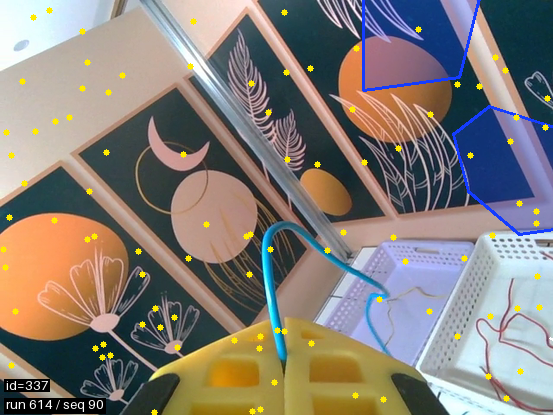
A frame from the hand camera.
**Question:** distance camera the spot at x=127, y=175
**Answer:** 80.6 centimeters

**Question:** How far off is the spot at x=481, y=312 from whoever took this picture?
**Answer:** 65.6 centimeters

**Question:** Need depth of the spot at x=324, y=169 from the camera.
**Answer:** 95.0 centimeters

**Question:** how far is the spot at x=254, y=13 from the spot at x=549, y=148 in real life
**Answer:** 62.3 centimeters

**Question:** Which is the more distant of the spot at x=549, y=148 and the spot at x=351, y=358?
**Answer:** The spot at x=549, y=148

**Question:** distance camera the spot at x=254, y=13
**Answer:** 73.4 centimeters

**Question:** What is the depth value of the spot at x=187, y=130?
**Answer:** 90.5 centimeters

